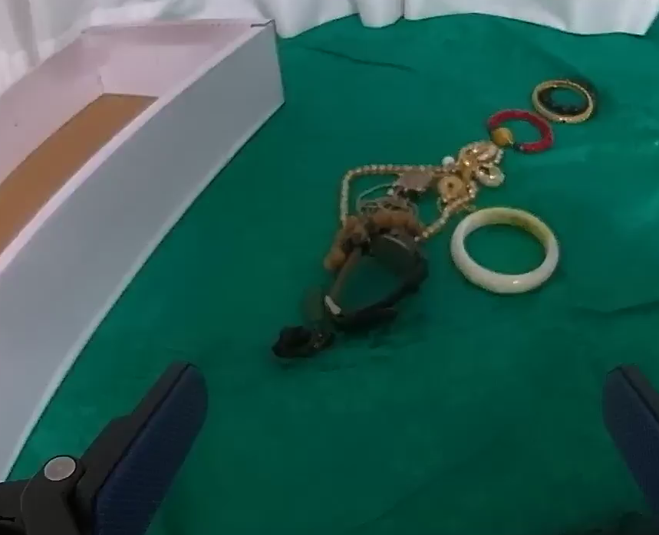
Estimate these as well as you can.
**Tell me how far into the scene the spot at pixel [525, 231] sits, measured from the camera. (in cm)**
33.8 centimeters

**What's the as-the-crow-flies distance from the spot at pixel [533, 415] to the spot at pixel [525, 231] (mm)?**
153 millimeters

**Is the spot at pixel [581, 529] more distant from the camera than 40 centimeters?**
no

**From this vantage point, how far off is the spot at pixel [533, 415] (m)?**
0.239 meters

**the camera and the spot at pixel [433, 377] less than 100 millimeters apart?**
no

